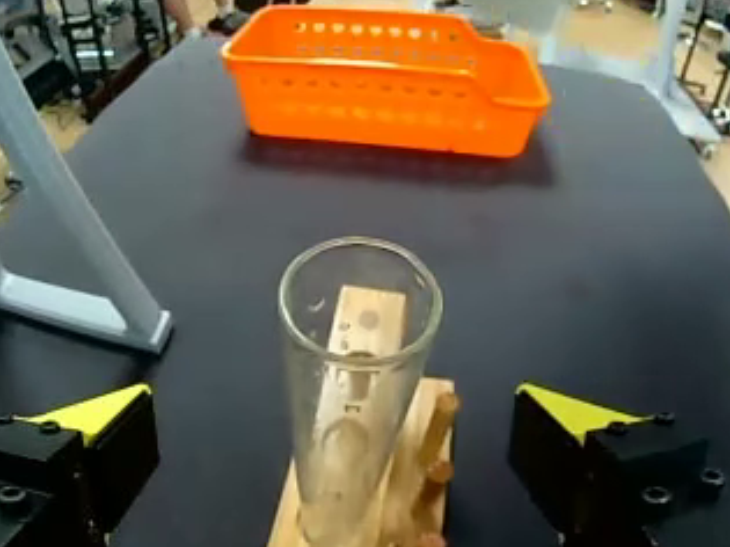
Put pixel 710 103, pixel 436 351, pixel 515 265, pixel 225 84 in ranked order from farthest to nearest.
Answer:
pixel 710 103 → pixel 225 84 → pixel 515 265 → pixel 436 351

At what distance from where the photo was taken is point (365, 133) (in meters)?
0.436

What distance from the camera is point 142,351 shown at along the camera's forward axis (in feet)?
0.945

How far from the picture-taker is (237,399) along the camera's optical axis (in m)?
0.273

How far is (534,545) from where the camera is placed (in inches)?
8.60

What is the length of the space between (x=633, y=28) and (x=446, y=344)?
3.932 meters

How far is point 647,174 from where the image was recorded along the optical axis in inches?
17.29

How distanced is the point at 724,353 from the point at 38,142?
454mm

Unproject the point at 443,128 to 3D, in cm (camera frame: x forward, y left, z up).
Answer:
(42.0, -7.1, 12.7)

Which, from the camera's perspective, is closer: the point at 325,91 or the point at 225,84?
the point at 325,91

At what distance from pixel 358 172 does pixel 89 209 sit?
0.244 metres

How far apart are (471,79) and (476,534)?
0.326m

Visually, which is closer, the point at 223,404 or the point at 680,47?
the point at 223,404

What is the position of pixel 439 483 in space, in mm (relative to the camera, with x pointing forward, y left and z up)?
(221, -36, -102)

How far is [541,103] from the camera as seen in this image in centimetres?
39.0

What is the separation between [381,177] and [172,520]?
1.018 ft

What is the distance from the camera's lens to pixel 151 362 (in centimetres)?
28.3

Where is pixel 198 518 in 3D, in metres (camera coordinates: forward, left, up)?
(0.223, 0.083, -0.130)

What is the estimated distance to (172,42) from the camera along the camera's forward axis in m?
2.290

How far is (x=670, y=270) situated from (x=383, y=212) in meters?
0.247

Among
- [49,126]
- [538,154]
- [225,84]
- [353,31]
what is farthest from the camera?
[49,126]

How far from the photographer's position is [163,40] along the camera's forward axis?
2223 mm

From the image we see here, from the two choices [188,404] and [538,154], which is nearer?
[188,404]
